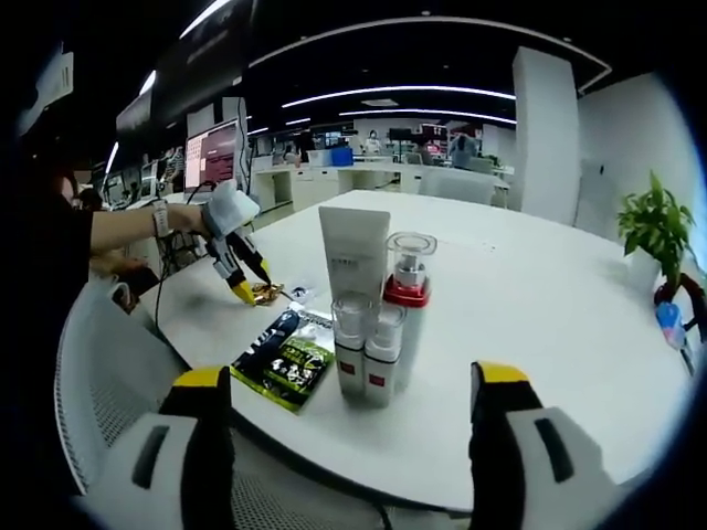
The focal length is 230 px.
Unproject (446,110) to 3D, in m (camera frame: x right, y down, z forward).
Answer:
(2.189, -3.509, 4.139)

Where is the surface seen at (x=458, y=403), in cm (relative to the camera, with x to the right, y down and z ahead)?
(11.7, 15.2, 20.0)

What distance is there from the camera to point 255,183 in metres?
3.362

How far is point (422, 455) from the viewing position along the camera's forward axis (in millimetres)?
154

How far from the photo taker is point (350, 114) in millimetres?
4902

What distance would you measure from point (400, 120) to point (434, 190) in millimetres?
4636

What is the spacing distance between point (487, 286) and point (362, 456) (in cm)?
37.0

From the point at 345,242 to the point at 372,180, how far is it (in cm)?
357.8

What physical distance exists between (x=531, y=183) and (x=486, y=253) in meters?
2.278

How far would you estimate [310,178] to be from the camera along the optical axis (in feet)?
9.385

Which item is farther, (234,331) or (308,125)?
(308,125)

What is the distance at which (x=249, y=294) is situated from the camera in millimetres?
355

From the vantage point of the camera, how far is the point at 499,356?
0.810 feet

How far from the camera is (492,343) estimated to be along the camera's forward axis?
0.268 metres

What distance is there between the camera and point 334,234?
0.190 m

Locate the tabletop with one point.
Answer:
[552, 331]

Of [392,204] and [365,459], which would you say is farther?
[392,204]
